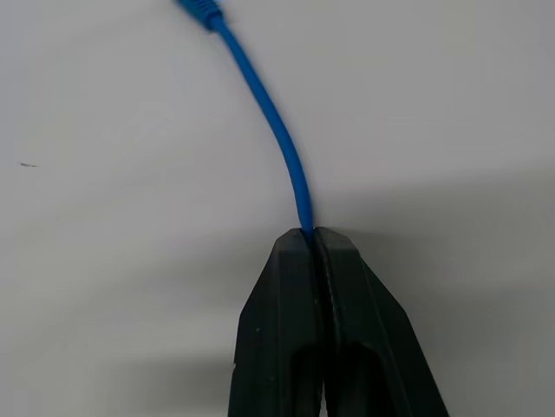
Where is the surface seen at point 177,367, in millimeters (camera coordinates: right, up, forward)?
(-29, -47, 101)

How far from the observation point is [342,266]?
0.07m

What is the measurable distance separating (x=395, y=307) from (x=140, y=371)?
0.08 metres

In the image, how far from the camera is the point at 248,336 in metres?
0.06

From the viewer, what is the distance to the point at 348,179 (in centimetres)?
9.9

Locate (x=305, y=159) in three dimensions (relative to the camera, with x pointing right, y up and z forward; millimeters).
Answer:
(9, 15, 102)

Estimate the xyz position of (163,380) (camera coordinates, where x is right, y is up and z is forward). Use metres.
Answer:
(-0.033, -0.050, 0.101)

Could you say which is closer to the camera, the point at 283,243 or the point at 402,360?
the point at 402,360

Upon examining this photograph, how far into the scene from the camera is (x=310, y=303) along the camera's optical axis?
0.07 metres

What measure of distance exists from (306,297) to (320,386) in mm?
17

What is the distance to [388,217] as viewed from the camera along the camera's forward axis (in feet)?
0.32

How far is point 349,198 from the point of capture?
9.8 cm

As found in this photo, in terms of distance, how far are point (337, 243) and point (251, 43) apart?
0.07m

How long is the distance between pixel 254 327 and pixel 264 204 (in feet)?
0.15

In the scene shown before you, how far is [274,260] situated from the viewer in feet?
0.25

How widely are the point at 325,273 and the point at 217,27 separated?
89mm

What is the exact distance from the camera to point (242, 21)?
115mm

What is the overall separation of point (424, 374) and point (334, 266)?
0.03 meters

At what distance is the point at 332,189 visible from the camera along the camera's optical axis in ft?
0.32
